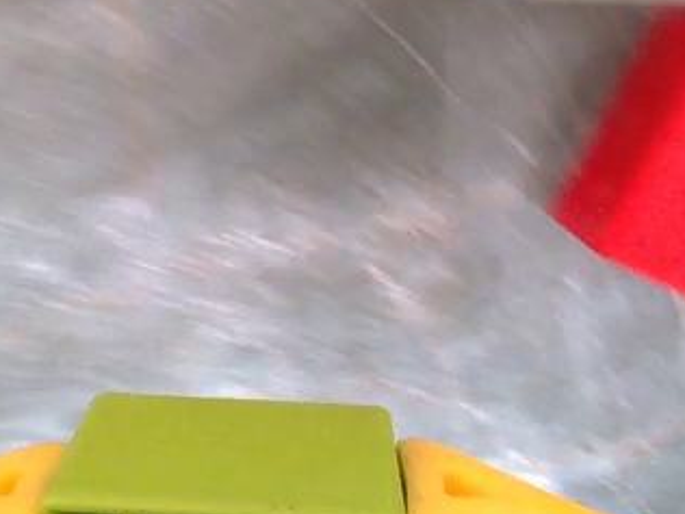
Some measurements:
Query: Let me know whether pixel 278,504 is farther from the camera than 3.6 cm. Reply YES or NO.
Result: YES.
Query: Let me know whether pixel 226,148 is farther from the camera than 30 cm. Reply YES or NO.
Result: NO.
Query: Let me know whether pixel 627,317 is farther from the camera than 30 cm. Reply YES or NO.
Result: NO.
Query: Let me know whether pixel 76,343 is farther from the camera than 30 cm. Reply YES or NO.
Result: NO.
